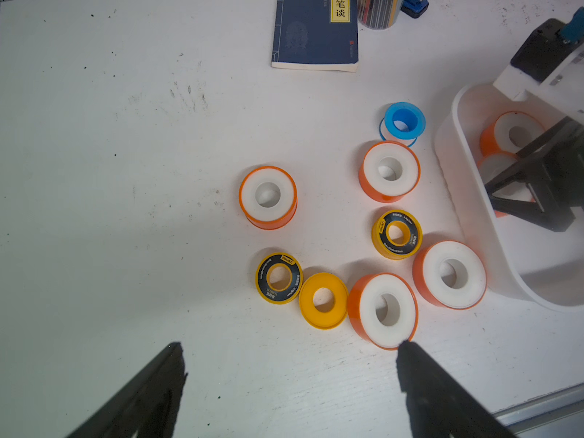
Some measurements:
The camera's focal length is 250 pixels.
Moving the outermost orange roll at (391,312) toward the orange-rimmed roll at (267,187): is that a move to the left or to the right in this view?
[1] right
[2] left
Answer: [2] left
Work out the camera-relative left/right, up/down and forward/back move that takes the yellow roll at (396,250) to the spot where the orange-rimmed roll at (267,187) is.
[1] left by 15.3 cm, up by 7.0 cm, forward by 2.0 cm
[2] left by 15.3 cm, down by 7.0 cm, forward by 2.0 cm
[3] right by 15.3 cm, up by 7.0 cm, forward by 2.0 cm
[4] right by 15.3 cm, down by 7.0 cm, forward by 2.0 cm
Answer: [1] left by 15.3 cm, up by 7.0 cm, forward by 2.0 cm
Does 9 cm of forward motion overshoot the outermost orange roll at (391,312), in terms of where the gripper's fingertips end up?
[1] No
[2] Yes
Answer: [1] No
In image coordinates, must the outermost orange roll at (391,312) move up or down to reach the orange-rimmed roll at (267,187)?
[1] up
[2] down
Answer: [1] up
